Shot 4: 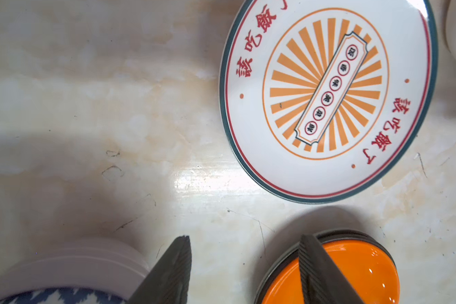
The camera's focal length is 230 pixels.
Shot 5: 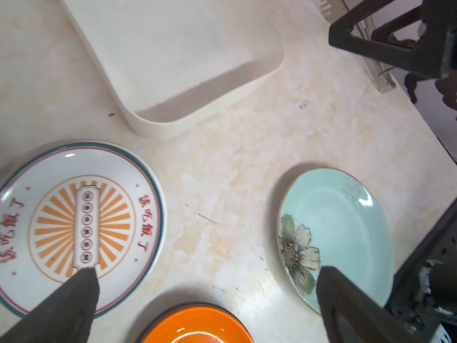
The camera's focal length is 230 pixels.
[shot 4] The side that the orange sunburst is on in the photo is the right.
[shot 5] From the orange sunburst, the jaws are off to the right as seen in the photo.
